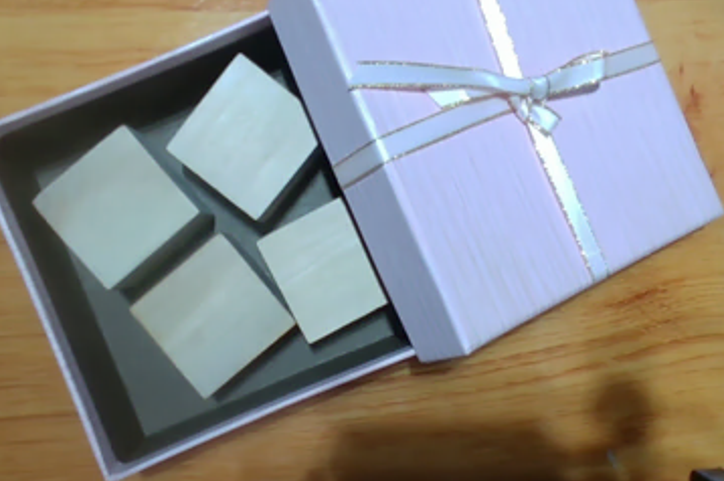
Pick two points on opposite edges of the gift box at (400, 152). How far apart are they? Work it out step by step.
Physical span ≈ 27.4 cm
Endpoints: (37, 306), (654, 46)
Span in pixels = √((654 - 37)² + (306 - 46)²) = 670 px
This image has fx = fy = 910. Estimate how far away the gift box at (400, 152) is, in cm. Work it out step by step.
Distance from the camera = focal length × physical span / span in pixels = 910 × 27.4 / 670 = 37.2 cm
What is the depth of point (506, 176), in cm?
34.6
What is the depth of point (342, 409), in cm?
42.6
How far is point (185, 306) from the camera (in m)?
0.377
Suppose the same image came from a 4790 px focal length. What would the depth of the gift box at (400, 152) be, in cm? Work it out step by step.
Distance from the camera = focal length × physical span / span in pixels = 4790 × 27.4 / 670 = 195.9 cm
